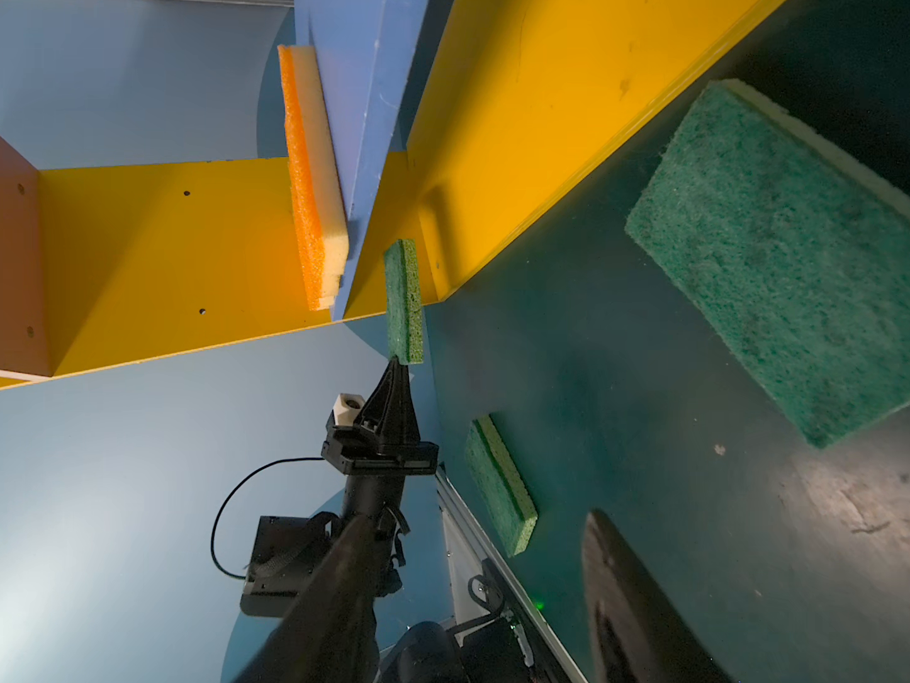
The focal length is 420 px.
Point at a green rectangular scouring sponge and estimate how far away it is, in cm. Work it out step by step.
Pixel: (401, 265)
Edge pixels: (401, 239), (407, 363)
Apparent span = sqrt((407 - 401)^2 + (363 - 239)^2) = 124 px
Real span: about 11.7 cm
Distance = focal length * real span / apparent span = 420 * 11.7 / 124 = 39.6 cm
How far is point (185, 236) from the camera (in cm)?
46.3
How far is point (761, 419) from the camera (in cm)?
18.5
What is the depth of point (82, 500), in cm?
56.4
